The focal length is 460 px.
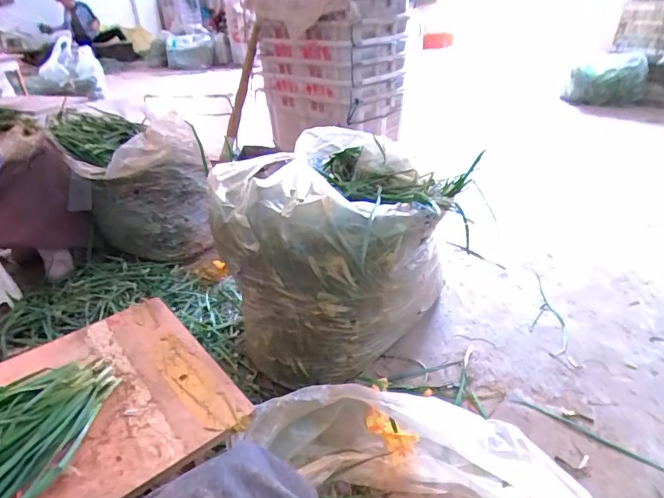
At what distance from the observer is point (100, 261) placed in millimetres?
1364

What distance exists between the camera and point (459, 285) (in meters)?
1.223

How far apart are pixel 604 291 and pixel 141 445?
1.118 meters

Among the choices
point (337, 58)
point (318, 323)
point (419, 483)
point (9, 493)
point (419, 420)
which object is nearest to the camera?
point (9, 493)

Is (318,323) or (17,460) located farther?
(318,323)

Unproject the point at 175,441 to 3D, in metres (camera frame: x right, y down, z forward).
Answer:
(-0.196, 0.240, 0.570)

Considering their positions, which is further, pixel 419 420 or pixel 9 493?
pixel 419 420

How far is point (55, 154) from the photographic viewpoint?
129.9 cm

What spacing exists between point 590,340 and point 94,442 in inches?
39.17

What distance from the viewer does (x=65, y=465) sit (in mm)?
531

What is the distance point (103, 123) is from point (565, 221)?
1.424 meters

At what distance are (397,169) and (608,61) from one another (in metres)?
1.896

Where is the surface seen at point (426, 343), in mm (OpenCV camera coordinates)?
(221, 221, 1074)

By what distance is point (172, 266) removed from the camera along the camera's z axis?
137.0cm

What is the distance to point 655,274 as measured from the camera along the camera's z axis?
119.7cm

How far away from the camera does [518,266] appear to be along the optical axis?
1.234 meters

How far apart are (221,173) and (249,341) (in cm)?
35.0

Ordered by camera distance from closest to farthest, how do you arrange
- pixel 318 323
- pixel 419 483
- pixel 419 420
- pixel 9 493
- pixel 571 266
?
pixel 9 493 → pixel 419 420 → pixel 419 483 → pixel 318 323 → pixel 571 266

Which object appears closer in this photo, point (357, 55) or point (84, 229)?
point (84, 229)

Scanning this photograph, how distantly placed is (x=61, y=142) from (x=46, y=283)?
41.4 cm

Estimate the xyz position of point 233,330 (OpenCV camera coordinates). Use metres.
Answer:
(-0.241, 0.200, 1.114)

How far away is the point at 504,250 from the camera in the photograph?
1.266 metres

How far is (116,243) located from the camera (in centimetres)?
137.3
